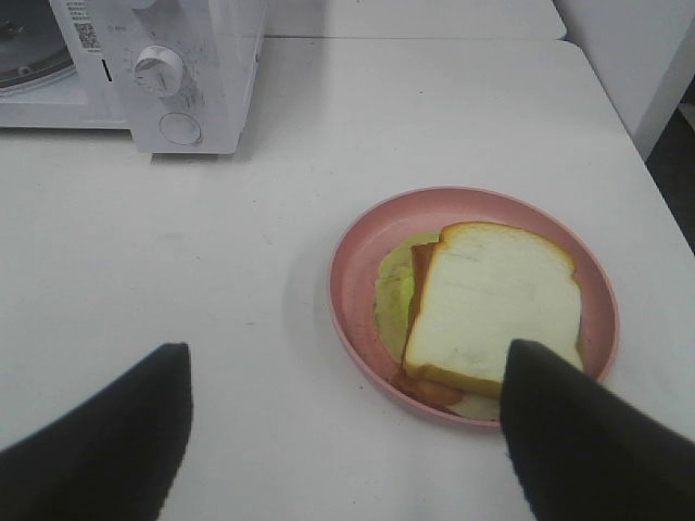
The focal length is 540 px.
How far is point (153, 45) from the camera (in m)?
0.43
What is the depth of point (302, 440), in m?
0.35
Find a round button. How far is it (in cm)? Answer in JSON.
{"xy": [179, 127], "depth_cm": 48.9}
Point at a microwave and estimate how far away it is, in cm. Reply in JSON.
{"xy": [160, 70], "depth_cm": 42.8}
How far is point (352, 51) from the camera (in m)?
0.66
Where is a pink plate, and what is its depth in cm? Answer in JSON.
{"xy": [430, 208], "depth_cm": 46.6}
